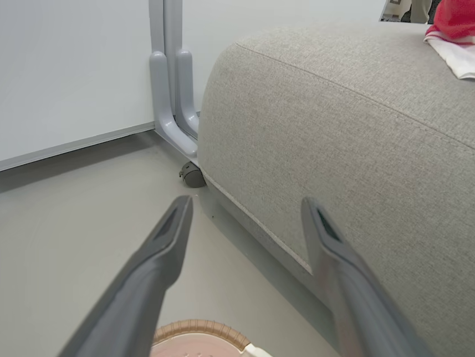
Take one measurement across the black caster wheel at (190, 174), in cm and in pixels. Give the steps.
Actual size ≈ 6.2 cm
Opposite edges: (182, 166), (202, 186)
Apparent size = sqrt((202 - 182)^2 + (186 - 166)^2) = 28 px
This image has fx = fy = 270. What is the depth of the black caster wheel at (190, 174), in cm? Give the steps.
Distance from the camera = focal length * actual size / apparent size = 270 * 6.2 / 28 = 59.8 cm
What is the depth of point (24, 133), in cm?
49.1
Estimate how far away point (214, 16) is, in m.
0.623
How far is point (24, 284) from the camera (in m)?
0.403
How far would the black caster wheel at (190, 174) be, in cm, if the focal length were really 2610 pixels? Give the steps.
Distance from the camera = focal length * actual size / apparent size = 2610 * 6.2 / 28 = 577.9 cm
